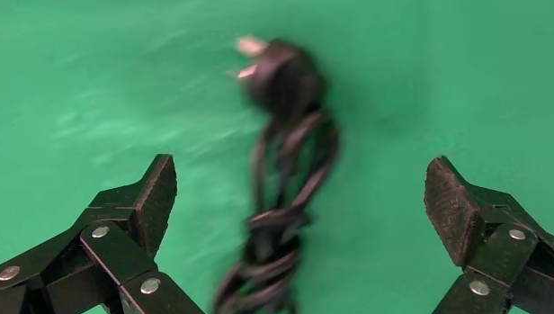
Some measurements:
What's the distance between the surface at x=66, y=51 and the surface at x=182, y=50?
7.6 cm.
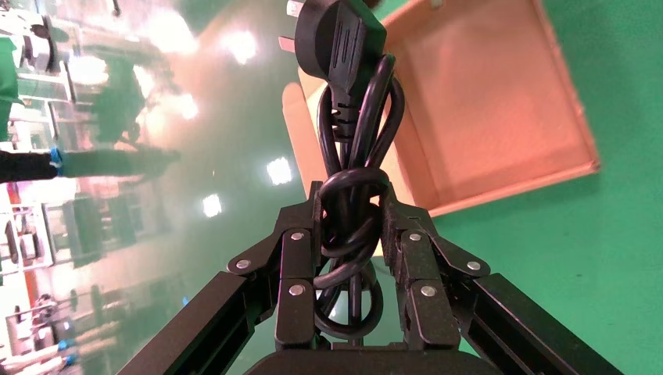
What's the distance between the surface at x=406, y=176 and the surface at x=547, y=207?
16.1 cm.
